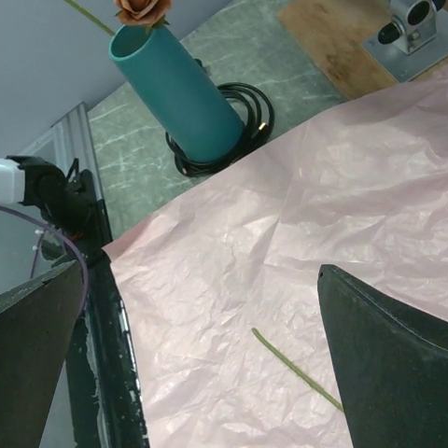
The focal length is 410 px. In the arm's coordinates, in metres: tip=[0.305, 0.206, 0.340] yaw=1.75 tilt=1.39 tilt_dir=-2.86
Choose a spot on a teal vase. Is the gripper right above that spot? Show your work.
Teal vase: pixel (174, 86)
Spot straight below the gripper: (362, 376)
Offset right in the image ~ -0.140 m
Offset up in the image ~ 0.321 m
Image right, in the arm's axes = (cos(yaw), sin(yaw)) = (cos(1.75), sin(1.75)) = (-0.178, 0.984)
Image up, in the arm's axes = (-sin(yaw), cos(yaw)) = (-0.984, -0.178)
Move = offset right * image right + offset up * image up = -0.140 * (-0.178, 0.984) + 0.321 * (-0.984, -0.178) = (-0.291, -0.195) m
Target = tip + move = (0.305, 0.206) + (-0.291, -0.195) = (0.014, 0.011) m
Distance to move = sqrt((-0.291)**2 + (-0.195)**2) = 0.350 m
Lined up (within 0.02 m)? 0.350 >= 0.02, so no
